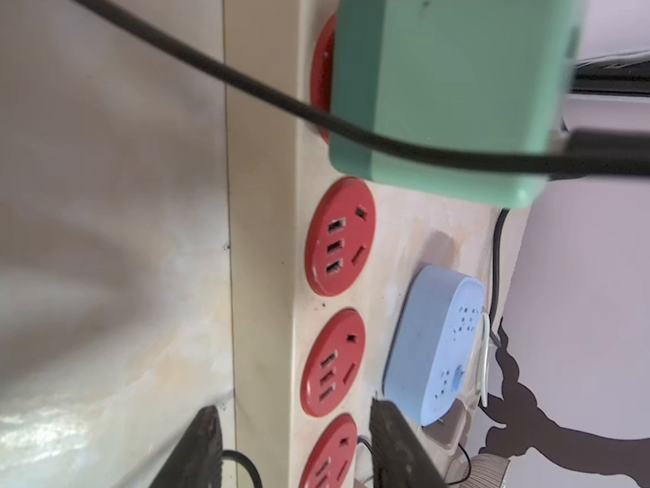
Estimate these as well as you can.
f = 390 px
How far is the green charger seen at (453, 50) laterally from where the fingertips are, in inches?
1.2 inches to the right to line up with the green charger seen at (453, 50).
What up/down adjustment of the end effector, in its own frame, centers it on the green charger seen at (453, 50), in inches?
The gripper's vertical error to the green charger seen at (453, 50), expressed in its own frame, is 3.2 inches up.
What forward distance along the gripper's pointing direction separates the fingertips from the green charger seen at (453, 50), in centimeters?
1.6 centimeters.
